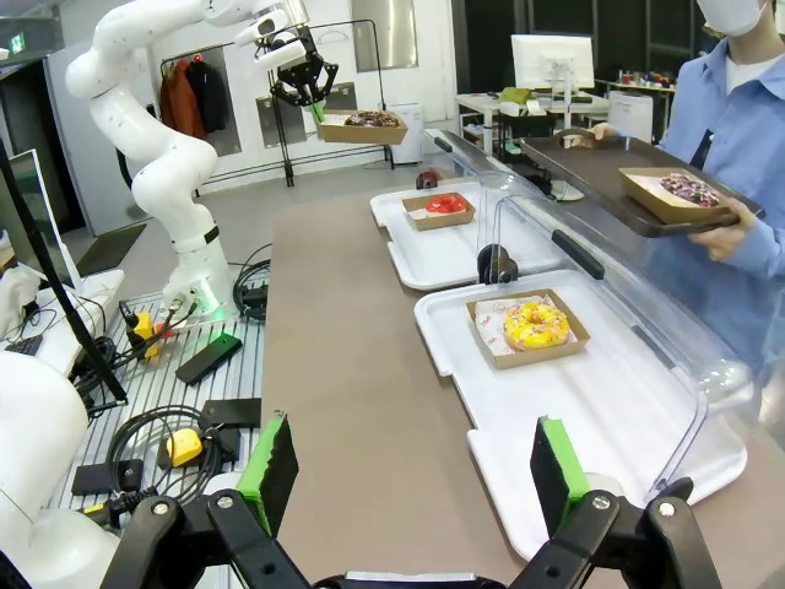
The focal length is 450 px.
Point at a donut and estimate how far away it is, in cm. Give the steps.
Pixel: (535, 325)
Edge pixels: (504, 327), (568, 327)
Size in the image = 568 − 504 = 64 px
Physical size ≈ 9.1 cm
Distance from the camera = focal length × physical size / size in the image = 450 × 9.1 / 64 = 64.0 cm
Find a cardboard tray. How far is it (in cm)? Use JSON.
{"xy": [415, 203], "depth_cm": 104.3}
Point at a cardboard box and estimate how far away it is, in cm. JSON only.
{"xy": [334, 131], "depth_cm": 70.1}
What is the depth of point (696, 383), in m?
0.30
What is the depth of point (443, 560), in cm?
37.7
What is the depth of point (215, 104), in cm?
364.8
